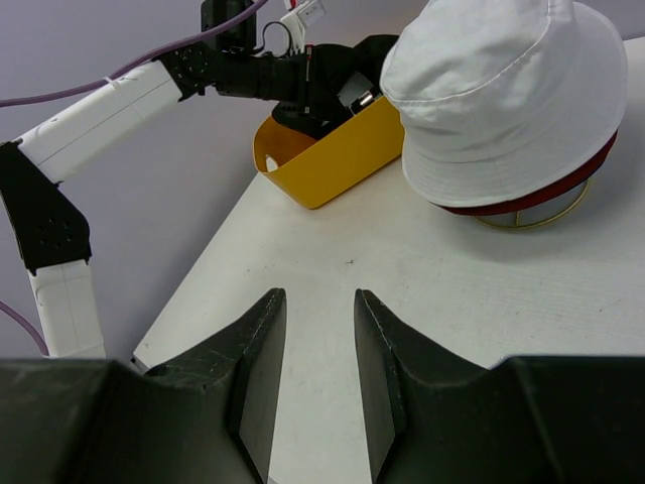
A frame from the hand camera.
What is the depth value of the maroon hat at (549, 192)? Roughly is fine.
~0.37 m
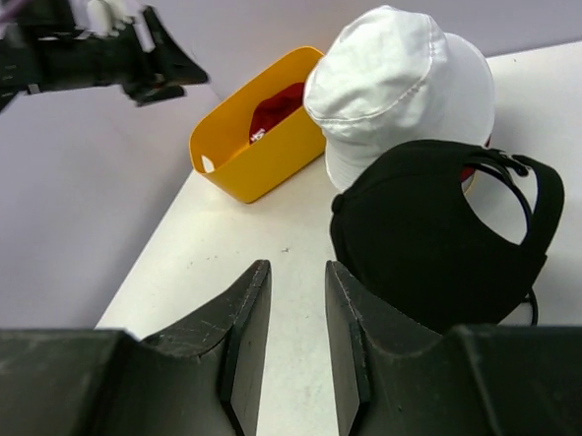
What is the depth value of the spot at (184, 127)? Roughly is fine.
~0.99 m
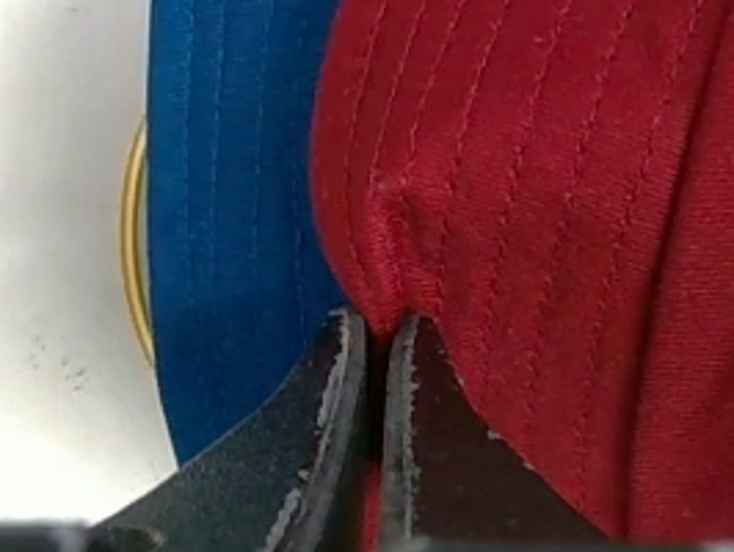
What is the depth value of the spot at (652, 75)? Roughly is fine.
~0.13 m
